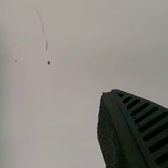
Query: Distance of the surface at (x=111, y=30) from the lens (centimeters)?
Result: The surface at (x=111, y=30) sits about 54.2 centimeters away.
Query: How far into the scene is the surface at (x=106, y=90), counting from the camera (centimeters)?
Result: Maybe 50.4 centimeters.
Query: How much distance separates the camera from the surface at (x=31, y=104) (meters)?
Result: About 0.464 meters from the camera.
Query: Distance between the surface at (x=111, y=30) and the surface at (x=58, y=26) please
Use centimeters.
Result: About 9.9 centimeters, straight-line.
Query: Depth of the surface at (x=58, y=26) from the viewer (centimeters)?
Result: Estimated at 53.4 centimeters.
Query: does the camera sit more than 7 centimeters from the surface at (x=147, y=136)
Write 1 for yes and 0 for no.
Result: 1
